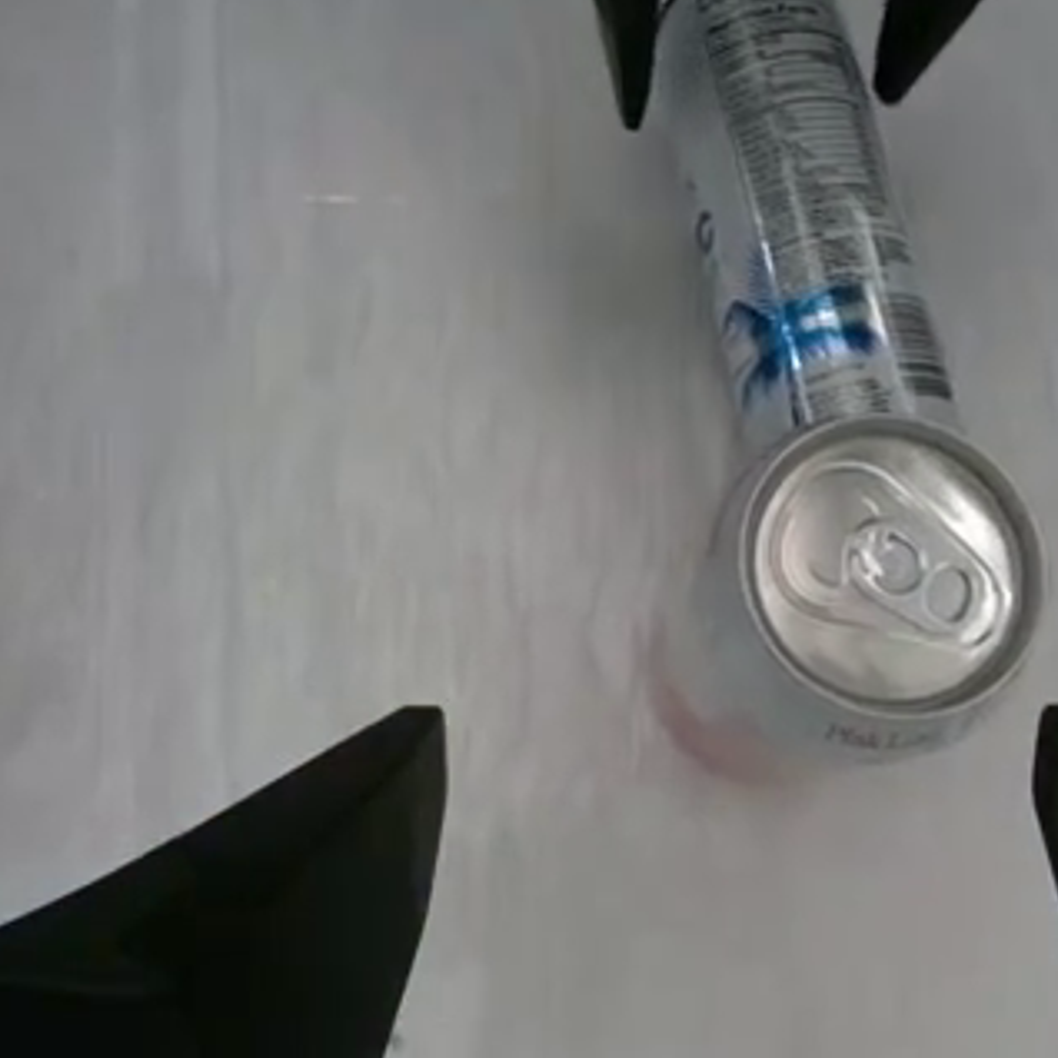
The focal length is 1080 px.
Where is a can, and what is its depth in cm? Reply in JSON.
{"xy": [760, 88], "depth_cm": 28.6}
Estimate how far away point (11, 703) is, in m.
0.286
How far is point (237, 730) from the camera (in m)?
0.289
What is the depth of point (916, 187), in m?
0.349
